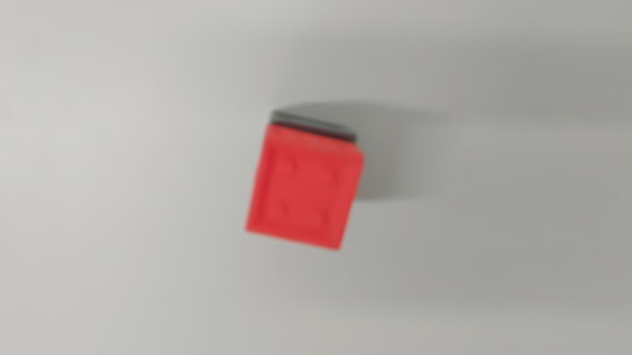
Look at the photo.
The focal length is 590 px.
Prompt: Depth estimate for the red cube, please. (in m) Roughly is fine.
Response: 0.32 m

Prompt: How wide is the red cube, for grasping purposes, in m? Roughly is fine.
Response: 0.05 m

